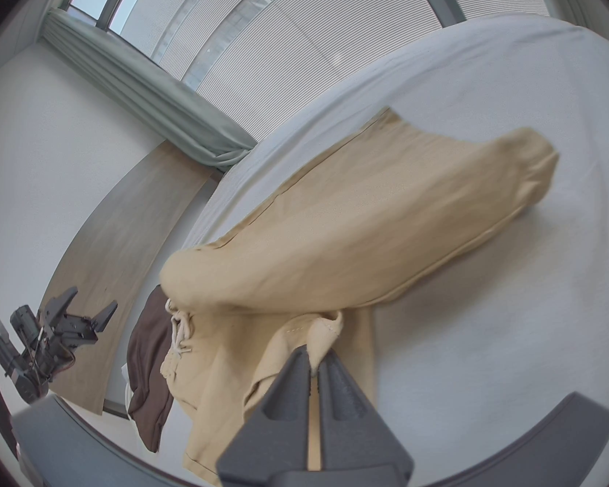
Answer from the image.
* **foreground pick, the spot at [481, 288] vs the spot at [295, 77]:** the spot at [481, 288]
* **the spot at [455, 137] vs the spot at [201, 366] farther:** the spot at [201, 366]
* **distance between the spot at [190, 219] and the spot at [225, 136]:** 53.4 centimetres
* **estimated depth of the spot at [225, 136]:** 99.6 centimetres
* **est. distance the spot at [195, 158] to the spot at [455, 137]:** 128.3 centimetres
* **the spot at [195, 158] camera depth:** 102.1 centimetres
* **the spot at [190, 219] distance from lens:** 101.2 centimetres
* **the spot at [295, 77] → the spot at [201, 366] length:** 124.1 centimetres
